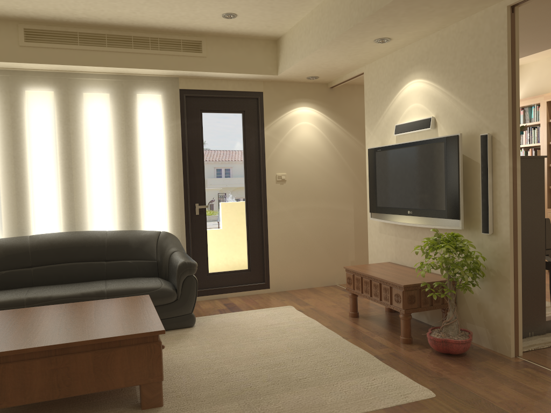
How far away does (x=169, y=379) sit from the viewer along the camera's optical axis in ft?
10.9

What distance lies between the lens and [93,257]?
4.78m

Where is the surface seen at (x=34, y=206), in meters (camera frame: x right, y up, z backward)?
(-2.51, 0.00, -4.96)

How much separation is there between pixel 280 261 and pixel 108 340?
10.9ft

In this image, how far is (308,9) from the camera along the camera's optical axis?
4.57 meters

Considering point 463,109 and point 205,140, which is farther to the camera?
point 205,140

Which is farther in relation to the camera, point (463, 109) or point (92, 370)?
point (463, 109)

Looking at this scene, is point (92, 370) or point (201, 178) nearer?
point (92, 370)

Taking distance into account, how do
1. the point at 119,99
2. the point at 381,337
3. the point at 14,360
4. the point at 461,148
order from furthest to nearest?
the point at 119,99, the point at 381,337, the point at 461,148, the point at 14,360

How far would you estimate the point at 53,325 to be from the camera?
10.1 ft

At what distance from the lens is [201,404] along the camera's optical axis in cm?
292

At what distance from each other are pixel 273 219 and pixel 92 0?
3.05 metres

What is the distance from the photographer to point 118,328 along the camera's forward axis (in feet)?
9.64

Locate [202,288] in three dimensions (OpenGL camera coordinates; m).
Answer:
(-0.86, -0.97, -5.64)

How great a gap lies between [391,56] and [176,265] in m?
2.95

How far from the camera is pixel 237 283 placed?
19.0 feet

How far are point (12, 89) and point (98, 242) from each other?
1.80m

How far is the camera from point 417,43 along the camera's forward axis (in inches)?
172

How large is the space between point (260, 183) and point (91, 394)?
3278mm

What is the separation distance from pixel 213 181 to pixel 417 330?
285cm

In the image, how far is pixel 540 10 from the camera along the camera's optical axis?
366 centimetres

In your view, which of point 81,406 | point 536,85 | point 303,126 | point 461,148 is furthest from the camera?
point 536,85

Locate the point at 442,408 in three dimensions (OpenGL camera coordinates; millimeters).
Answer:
(970, -1177, -2779)
